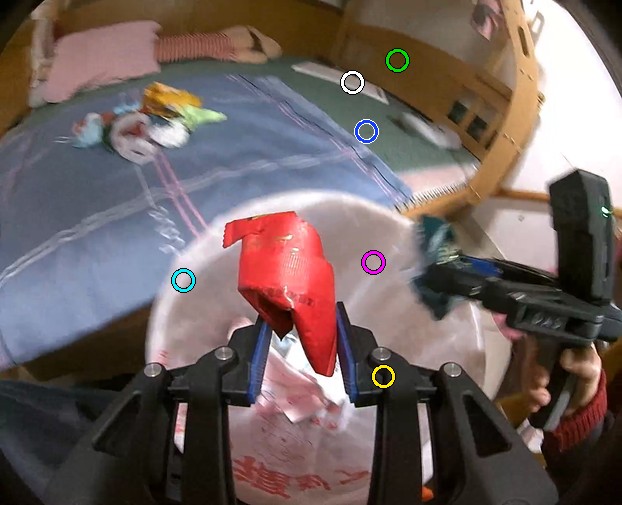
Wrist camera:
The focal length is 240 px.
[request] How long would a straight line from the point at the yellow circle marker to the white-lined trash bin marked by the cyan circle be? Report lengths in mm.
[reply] 153
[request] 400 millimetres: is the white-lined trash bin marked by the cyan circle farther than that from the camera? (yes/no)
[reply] no
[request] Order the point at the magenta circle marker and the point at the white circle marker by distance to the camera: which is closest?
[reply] point at the magenta circle marker
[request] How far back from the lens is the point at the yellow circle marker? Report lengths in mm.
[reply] 63
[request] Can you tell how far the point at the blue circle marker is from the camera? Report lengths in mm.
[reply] 591
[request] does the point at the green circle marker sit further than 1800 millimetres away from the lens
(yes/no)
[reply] no
